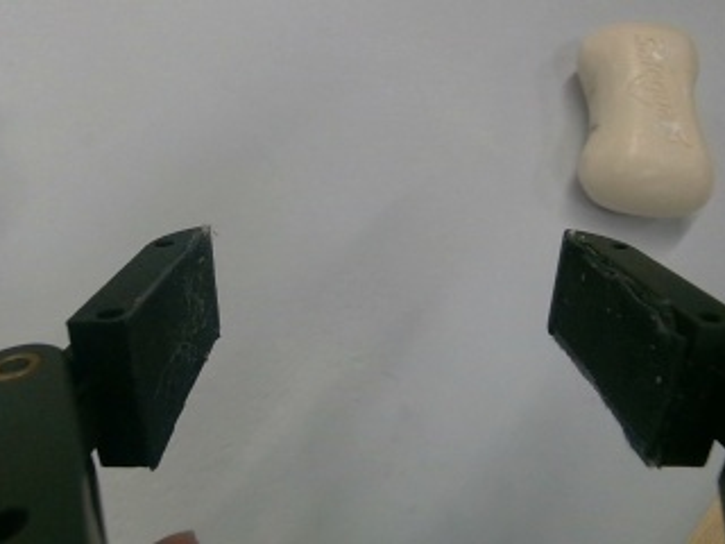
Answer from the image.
The point at (340, 105) has a depth from the camera of 230 millimeters.
The depth offset of the point at (390, 155) relative to the point at (624, 440) is 43 millimeters.
Measured from the camera, the point at (590, 368) is 96 millimeters away.
When the point at (671, 236) and the point at (248, 26) are compared by camera distance, the farther is the point at (248, 26).
From the viewpoint of this photo, the point at (372, 148) is 223 millimeters away.
The vector from the point at (372, 148) to the point at (248, 26) has a length of 96 millimeters.
The point at (390, 155) and the point at (671, 236) are 125 millimeters apart.
